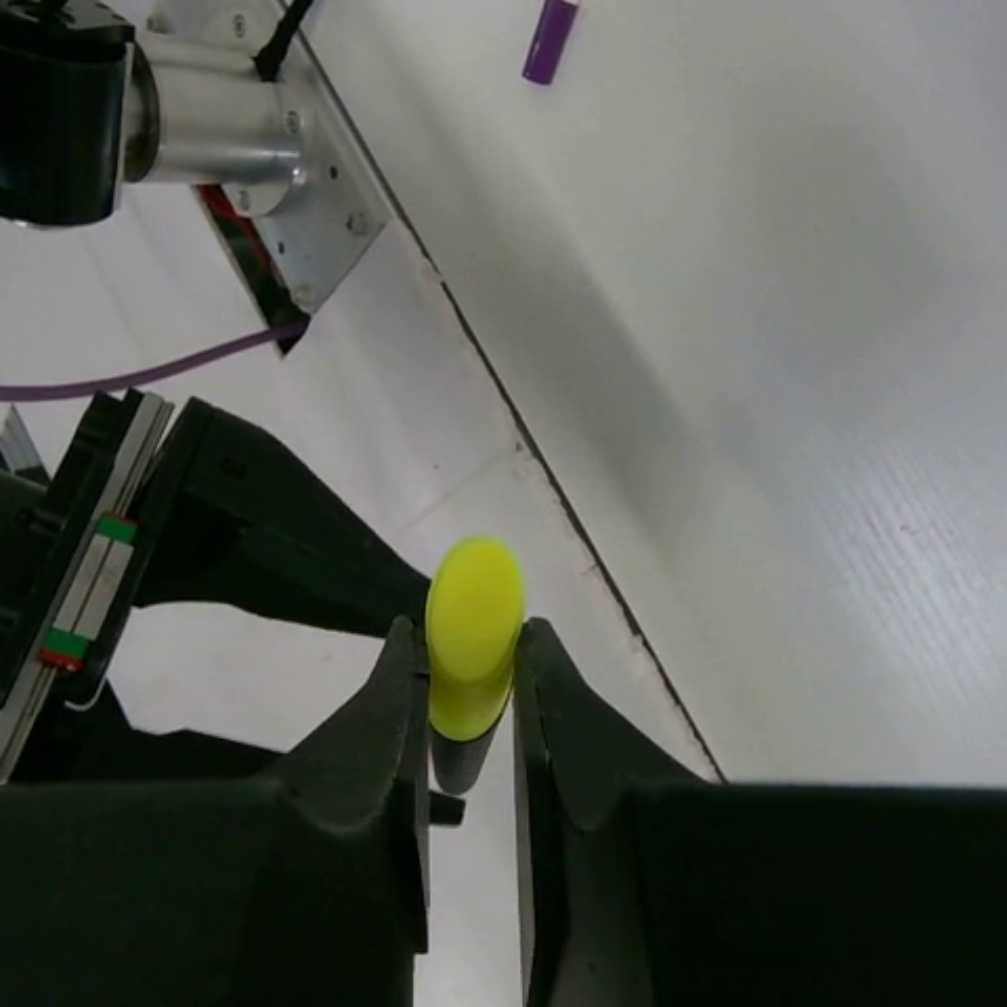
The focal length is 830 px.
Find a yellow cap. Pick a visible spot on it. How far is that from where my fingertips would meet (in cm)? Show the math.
Where the fingertips would meet: pixel (476, 633), depth ≈ 14.9 cm
Yellow cap: pixel (473, 609), depth ≈ 12.7 cm
Forward = object depth - fingertip depth = 12.7 - 14.9 = -2.2 cm
Right of the fingertips ≈ 0.0 cm
Down from the fingertips ≈ -0.7 cm
Distance = sqrt(forward^2 + right^2 + down^2) = sqrt((-2.2)^2 + 0.0^2 + (-0.7)^2) = 2.3 cm
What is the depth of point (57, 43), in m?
0.30
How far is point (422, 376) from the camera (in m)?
0.41
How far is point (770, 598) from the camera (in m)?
0.33
